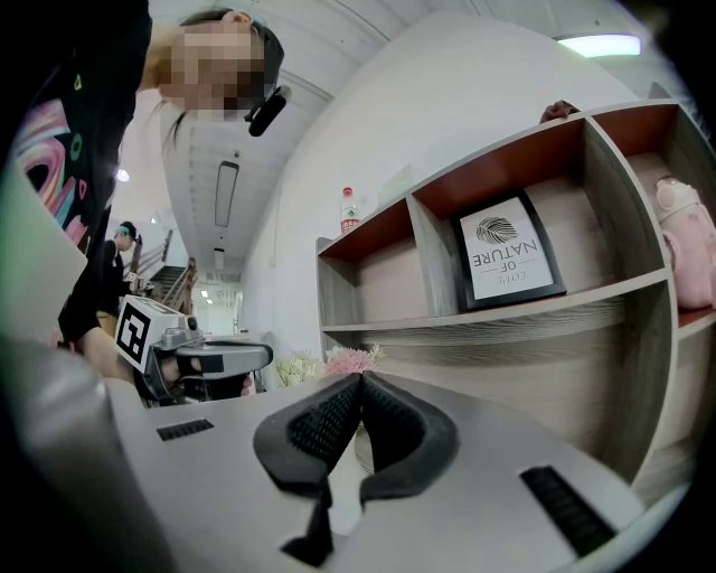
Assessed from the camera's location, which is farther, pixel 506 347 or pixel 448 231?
pixel 448 231

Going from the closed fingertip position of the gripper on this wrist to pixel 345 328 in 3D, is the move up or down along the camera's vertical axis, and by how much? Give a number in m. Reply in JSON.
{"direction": "down", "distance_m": 0.047}

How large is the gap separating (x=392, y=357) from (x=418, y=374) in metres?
0.089

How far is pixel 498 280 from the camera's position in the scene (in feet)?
0.793

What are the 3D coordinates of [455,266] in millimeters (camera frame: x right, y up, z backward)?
(205, 40, -330)

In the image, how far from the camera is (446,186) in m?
0.255

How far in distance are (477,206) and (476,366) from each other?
0.326 metres

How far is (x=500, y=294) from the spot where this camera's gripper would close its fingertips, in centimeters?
27.7

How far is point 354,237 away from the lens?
0.426 m

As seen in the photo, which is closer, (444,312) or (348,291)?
(444,312)

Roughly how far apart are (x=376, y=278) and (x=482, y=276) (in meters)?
0.303

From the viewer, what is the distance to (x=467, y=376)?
28.2cm

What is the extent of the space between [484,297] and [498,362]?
128mm

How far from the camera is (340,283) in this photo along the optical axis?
53.6cm

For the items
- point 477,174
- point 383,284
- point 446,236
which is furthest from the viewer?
point 383,284

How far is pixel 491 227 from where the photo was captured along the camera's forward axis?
10.51 inches

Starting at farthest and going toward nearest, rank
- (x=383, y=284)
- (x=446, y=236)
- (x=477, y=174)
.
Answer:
(x=383, y=284) > (x=446, y=236) > (x=477, y=174)

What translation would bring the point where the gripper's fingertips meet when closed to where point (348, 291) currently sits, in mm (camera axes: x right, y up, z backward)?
(-29, 33, -443)

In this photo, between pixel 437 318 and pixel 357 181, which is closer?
pixel 437 318

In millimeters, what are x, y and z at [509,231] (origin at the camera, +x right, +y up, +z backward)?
(275, 100, -242)

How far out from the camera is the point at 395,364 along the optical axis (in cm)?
42.0

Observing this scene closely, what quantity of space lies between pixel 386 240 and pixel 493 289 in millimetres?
289

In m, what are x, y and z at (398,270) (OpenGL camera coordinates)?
(0.108, 0.042, -0.456)

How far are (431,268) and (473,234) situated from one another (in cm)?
14.2

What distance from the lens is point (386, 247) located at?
487 mm

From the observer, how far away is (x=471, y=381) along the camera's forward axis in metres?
0.273
